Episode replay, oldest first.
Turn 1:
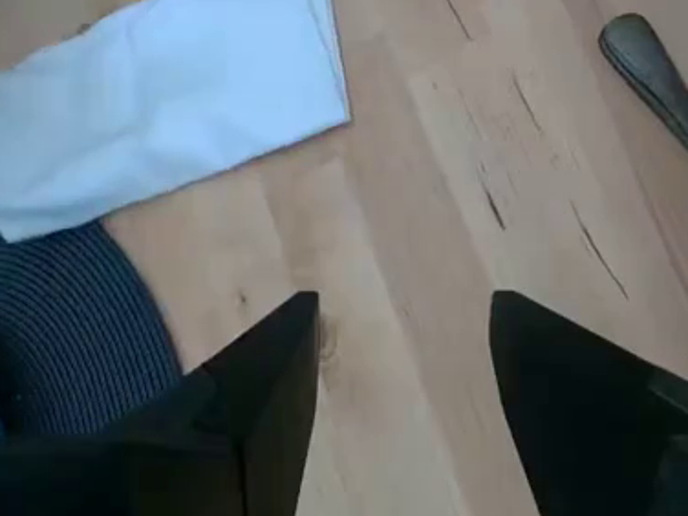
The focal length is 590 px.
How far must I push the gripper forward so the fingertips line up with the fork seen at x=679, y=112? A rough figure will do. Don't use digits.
five inches
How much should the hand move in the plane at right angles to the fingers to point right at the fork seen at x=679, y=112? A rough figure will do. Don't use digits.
four inches right, one inch up
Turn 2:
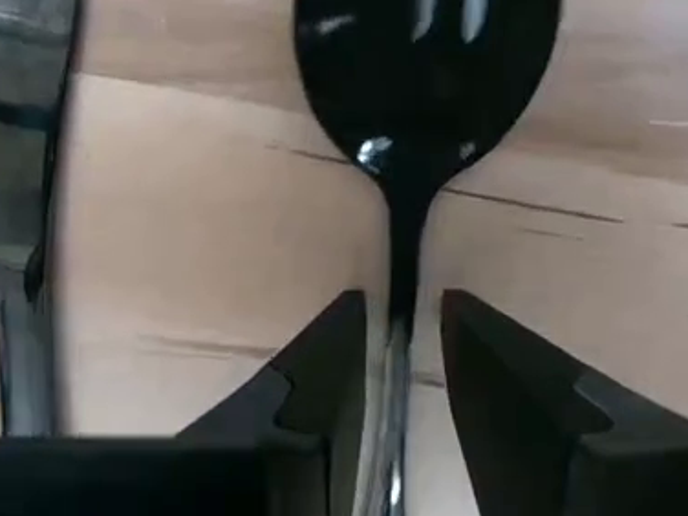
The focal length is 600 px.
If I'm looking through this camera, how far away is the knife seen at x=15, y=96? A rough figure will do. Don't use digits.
four inches
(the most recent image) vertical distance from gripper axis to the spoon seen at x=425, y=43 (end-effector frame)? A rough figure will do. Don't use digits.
two inches up
